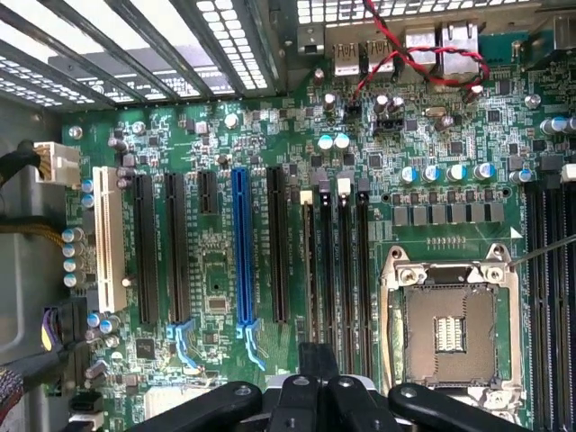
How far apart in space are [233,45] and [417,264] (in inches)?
5.76

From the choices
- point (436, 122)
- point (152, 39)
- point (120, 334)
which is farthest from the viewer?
point (120, 334)

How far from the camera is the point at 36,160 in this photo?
0.181m

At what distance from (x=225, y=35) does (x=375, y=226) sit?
12.7cm

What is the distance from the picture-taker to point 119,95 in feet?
0.665

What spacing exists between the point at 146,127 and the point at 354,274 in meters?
0.155

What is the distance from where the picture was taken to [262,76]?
182 mm

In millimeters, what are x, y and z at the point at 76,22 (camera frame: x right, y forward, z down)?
(-75, 126, -71)

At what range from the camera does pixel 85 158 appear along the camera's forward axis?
22.1 centimetres

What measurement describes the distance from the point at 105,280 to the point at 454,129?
0.220 m

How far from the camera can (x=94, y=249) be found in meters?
0.222

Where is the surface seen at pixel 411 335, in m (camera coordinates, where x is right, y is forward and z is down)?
(0.072, 0.203, 0.066)

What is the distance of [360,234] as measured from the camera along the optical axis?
0.201m

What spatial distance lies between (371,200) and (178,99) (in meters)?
0.129

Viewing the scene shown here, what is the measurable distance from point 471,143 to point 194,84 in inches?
6.18

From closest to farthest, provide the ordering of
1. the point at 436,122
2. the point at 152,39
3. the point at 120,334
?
the point at 152,39 < the point at 436,122 < the point at 120,334

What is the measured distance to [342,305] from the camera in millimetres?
206

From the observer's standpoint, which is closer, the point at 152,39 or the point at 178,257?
the point at 152,39

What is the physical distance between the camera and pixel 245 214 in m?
0.203

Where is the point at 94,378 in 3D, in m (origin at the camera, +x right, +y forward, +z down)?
(-0.118, 0.215, 0.097)

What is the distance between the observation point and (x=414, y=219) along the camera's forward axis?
197mm
